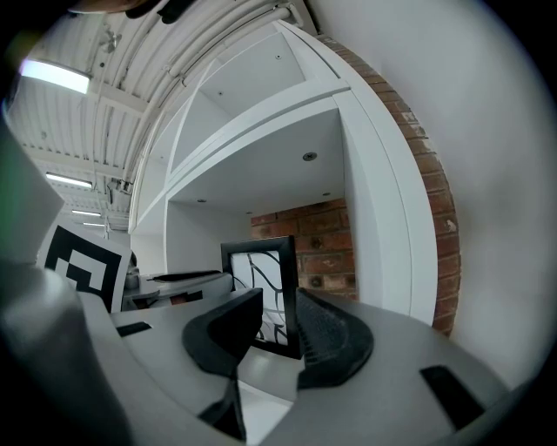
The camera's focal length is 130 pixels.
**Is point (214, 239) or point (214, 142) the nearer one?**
Point (214, 142)

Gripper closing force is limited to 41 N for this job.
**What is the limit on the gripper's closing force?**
41 N

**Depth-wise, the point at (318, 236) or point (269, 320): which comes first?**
Point (269, 320)

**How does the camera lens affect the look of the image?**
Wide fisheye distortion with dark corners

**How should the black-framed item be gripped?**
Gently by the edge of its frame

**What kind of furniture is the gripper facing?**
A white shelving unit

